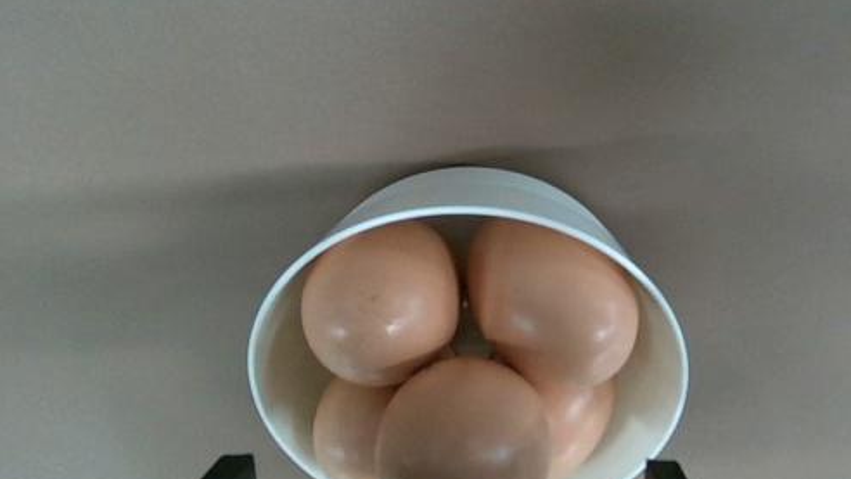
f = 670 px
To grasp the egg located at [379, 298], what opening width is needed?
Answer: approximately 0.042 meters
